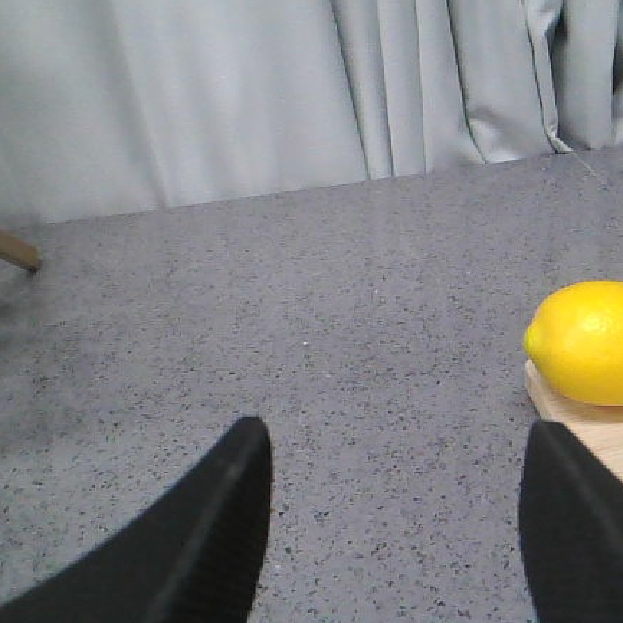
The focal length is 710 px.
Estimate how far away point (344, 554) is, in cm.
33.5
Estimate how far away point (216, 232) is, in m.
0.631
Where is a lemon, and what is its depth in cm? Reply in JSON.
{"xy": [609, 341], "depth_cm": 33.9}
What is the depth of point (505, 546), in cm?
33.2
